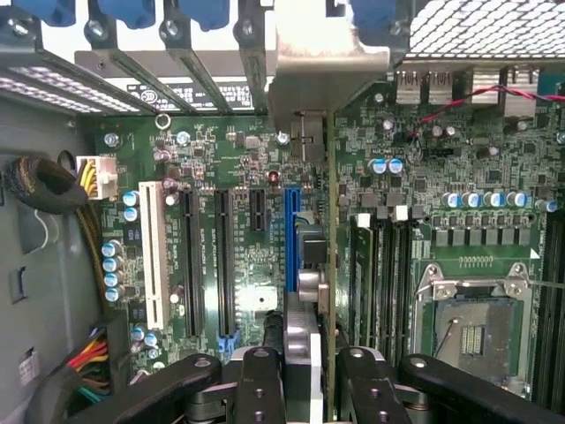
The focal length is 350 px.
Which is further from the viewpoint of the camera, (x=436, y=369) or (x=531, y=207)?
(x=531, y=207)

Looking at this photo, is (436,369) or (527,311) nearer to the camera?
(436,369)

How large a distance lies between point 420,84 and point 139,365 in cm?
23.6

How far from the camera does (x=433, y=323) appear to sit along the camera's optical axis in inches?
8.68

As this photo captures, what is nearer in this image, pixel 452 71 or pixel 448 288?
pixel 452 71

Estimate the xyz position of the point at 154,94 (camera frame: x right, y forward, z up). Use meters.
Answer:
(-0.057, 0.155, 0.055)

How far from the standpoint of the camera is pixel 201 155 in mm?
204

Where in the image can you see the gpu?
[311, 266]

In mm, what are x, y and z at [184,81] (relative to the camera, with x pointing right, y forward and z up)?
(-37, 134, 52)

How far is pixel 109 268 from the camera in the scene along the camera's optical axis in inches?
7.96

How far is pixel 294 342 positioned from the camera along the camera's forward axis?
0.11 metres

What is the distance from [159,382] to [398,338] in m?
0.17

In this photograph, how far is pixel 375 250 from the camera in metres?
0.21

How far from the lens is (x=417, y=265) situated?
0.22 metres

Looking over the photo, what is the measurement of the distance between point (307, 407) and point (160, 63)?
4.69 inches

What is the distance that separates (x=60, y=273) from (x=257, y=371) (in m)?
0.14

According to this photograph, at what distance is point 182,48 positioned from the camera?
0.318 ft

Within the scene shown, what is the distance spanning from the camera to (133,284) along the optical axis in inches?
8.35

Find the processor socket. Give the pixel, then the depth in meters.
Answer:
[477, 328], 0.222 meters
